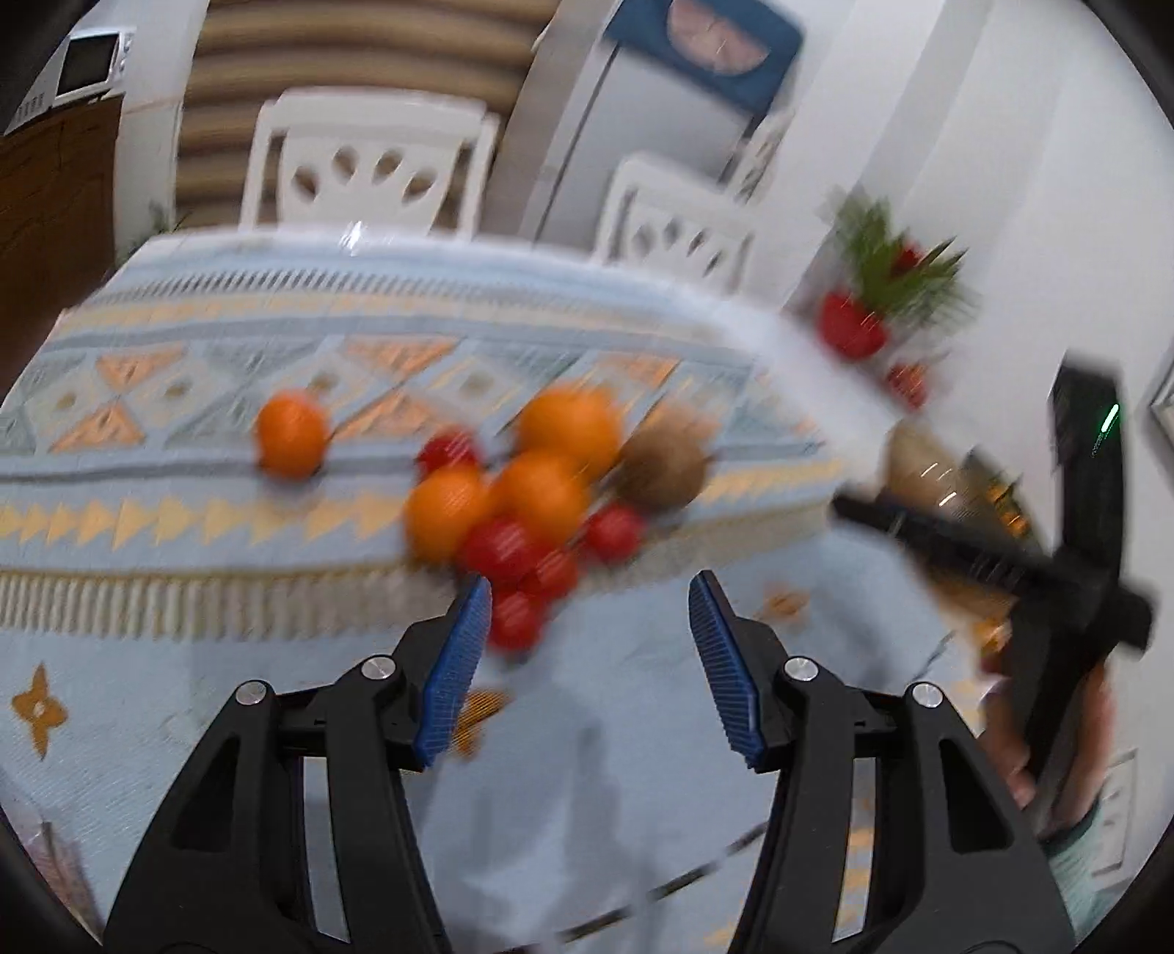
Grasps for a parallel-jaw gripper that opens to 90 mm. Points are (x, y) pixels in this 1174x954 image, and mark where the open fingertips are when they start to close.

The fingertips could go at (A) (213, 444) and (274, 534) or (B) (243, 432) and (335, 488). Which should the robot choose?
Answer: B

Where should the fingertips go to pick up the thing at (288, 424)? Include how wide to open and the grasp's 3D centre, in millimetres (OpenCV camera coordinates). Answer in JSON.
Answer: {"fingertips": [[239, 463], [349, 442]], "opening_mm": 60, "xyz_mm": [-144, -9, 190]}

